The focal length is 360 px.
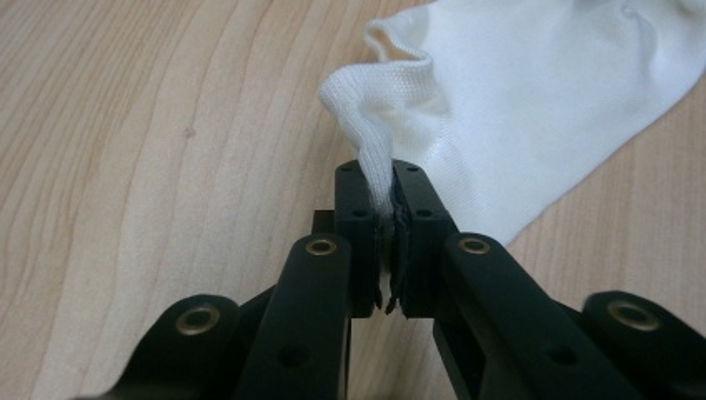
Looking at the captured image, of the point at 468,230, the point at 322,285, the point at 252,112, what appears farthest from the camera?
the point at 252,112

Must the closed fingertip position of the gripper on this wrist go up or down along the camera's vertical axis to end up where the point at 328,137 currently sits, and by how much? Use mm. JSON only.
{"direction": "up", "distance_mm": 29}

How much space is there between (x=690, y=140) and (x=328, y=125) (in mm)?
128

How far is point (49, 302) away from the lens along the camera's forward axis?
0.11 metres

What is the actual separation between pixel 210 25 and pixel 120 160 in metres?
0.06

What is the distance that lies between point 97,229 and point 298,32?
102mm

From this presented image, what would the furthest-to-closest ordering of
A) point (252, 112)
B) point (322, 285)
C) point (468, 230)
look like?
point (252, 112), point (468, 230), point (322, 285)

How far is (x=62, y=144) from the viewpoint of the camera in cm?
12.9

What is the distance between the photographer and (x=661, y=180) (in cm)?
12.2

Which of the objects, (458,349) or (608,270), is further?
(608,270)

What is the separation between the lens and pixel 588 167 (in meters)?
0.11

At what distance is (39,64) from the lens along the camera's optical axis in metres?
0.14

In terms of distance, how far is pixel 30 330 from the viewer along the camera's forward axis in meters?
0.11

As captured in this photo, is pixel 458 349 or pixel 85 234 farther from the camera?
pixel 85 234

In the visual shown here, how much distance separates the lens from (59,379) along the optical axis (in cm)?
10.5

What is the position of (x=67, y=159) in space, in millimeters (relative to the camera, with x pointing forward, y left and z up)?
(127, 101, 14)

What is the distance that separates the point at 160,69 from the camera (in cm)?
13.9

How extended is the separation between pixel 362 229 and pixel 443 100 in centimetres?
5.9

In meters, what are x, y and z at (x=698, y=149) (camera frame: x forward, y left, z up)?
(0.125, -0.121, 0.018)

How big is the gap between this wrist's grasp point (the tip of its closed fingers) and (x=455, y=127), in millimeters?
37

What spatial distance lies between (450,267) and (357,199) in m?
0.03

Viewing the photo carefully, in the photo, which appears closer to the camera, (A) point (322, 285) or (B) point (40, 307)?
(A) point (322, 285)

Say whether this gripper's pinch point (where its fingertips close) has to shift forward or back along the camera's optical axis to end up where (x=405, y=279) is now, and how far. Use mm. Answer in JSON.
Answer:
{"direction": "back", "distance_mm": 29}

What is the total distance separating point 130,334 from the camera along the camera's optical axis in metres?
0.11

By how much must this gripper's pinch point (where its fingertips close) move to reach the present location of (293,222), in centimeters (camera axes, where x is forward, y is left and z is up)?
(0.6, 3.0, -0.1)

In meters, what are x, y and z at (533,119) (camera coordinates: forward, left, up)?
(0.115, -0.058, 0.026)

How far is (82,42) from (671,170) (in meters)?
0.23
